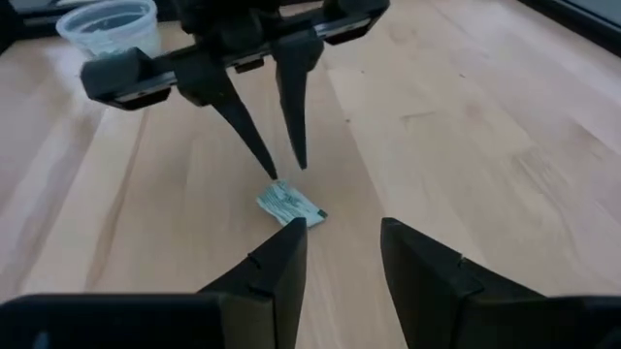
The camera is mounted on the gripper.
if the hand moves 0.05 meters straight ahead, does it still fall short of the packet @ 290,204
Yes
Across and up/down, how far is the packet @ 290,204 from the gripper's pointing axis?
0.025 meters to the left, then 0.036 meters down
